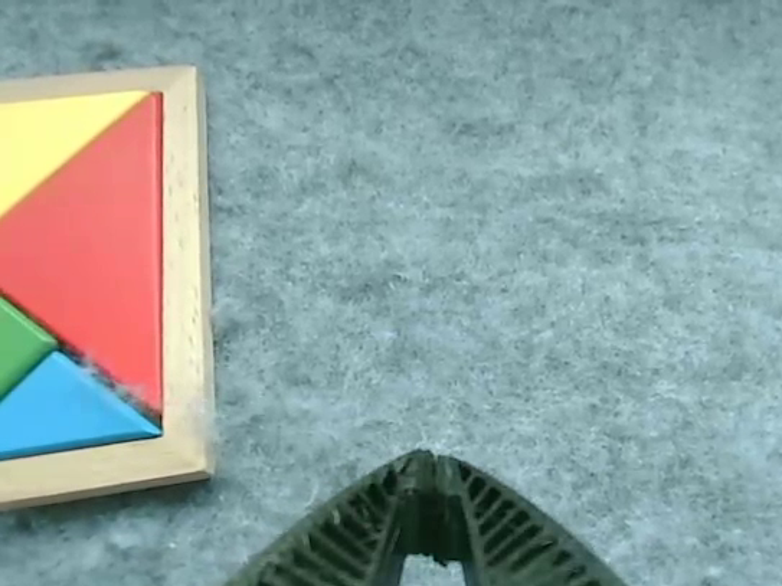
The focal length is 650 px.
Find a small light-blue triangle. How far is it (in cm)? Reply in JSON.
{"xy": [59, 409], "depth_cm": 14.9}
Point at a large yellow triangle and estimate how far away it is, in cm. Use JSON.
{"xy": [43, 133], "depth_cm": 17.6}
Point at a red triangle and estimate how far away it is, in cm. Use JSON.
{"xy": [81, 244], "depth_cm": 16.5}
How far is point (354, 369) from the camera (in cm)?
16.7
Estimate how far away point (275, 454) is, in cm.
15.7
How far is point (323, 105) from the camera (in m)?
0.20
